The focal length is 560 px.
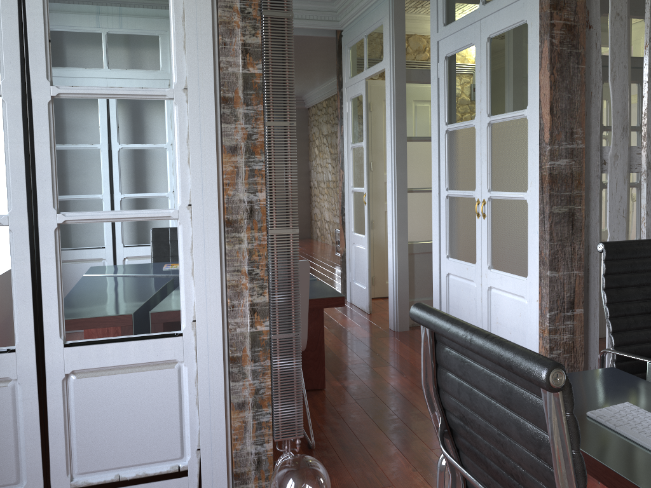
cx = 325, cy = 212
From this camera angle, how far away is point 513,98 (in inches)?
119

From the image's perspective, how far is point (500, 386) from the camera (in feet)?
3.06

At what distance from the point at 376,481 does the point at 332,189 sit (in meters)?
8.28

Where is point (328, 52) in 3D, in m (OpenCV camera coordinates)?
(0.05, -2.19, 7.69)

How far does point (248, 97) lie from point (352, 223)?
12.0ft

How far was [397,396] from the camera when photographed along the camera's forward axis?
10.8 ft

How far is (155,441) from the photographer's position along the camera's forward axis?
2.06 metres

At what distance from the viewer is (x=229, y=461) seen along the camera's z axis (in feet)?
7.00

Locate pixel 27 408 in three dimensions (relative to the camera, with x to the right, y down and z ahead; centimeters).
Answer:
(-102, 67, 193)

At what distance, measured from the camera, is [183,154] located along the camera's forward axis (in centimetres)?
203

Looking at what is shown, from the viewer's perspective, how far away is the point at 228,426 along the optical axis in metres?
2.13

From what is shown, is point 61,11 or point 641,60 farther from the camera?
point 641,60

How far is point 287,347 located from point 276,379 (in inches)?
4.9

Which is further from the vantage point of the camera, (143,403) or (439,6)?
(439,6)

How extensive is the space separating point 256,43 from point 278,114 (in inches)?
10.5

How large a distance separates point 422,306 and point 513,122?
7.15ft

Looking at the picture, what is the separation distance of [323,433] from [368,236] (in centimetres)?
259

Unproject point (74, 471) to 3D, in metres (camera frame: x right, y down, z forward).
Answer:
(-0.89, 0.92, 2.00)

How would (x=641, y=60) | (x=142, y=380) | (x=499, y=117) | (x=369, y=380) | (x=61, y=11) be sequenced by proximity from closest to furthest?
(x=61, y=11), (x=142, y=380), (x=499, y=117), (x=369, y=380), (x=641, y=60)

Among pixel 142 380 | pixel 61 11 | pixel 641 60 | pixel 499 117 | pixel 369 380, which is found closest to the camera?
pixel 61 11

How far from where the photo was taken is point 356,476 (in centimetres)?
242

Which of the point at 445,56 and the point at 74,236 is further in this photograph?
the point at 445,56

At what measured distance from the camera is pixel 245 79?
2.05 meters
